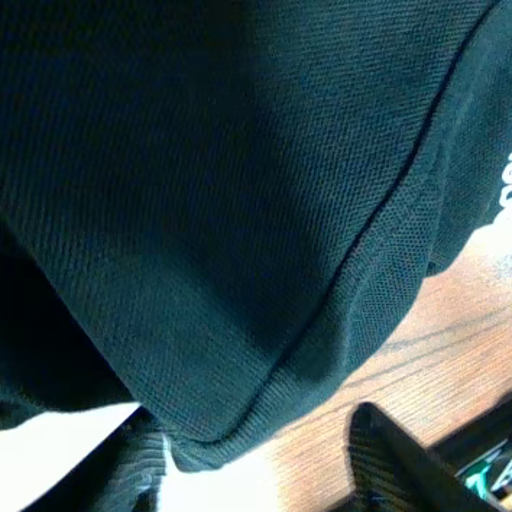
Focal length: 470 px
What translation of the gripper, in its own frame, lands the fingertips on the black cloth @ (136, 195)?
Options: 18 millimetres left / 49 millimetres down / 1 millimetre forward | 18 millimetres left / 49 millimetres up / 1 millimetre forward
18 millimetres left / 49 millimetres up / 1 millimetre forward
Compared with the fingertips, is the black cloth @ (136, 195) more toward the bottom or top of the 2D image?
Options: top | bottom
top
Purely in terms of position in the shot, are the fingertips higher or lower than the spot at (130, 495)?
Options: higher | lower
higher
